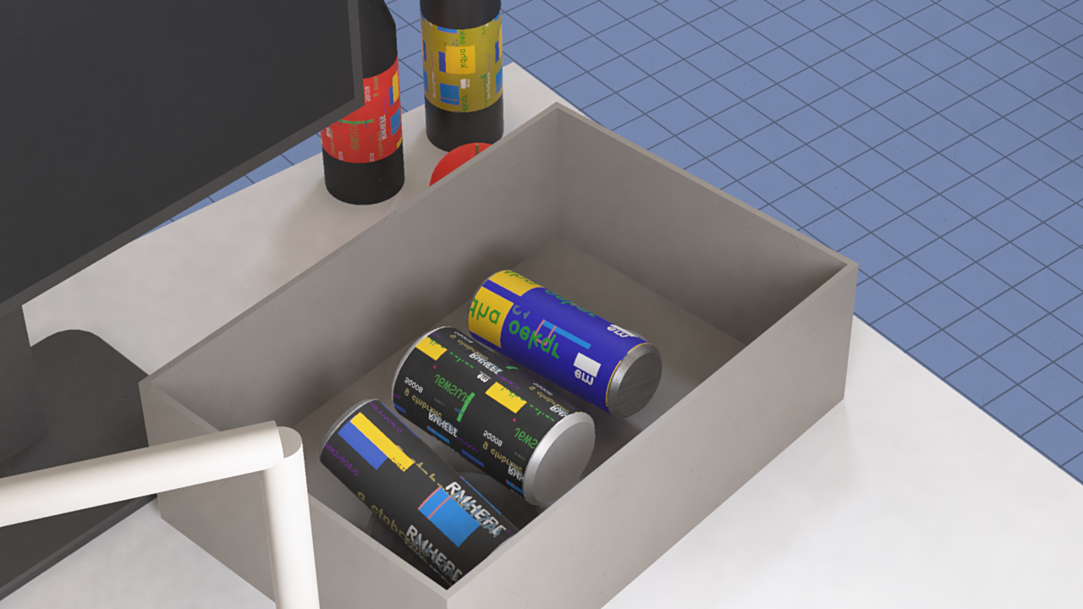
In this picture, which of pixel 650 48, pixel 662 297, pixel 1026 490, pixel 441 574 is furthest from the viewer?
pixel 650 48

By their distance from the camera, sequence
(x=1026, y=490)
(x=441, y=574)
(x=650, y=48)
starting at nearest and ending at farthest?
(x=441, y=574)
(x=1026, y=490)
(x=650, y=48)

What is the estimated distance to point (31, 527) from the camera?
4.853ft

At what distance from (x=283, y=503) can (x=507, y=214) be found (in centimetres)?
55.2

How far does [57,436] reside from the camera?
60.63 inches

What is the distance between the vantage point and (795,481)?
1.518 meters

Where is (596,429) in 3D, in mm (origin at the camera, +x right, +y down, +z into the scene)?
(37, 83, 1551)

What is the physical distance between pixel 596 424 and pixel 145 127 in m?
0.355

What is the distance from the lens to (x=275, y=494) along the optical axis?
3.649 feet

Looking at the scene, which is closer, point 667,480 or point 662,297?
point 667,480

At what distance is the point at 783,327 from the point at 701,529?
0.465 ft

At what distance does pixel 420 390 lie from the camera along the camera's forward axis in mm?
1468

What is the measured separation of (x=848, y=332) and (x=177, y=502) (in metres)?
0.447

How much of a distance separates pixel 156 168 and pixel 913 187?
139.4cm

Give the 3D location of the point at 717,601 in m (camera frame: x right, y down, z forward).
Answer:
(0.109, 0.184, 1.442)

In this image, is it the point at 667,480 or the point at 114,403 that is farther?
the point at 114,403

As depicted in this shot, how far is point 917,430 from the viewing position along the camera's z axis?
61.12 inches

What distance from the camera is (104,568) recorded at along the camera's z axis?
4.809ft

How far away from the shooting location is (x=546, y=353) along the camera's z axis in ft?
5.009

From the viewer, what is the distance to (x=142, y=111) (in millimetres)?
1448

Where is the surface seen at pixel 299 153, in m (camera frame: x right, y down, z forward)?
(-0.285, -0.178, 2.756)

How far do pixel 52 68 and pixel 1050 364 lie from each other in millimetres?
1393

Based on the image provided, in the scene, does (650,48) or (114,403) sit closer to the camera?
(114,403)
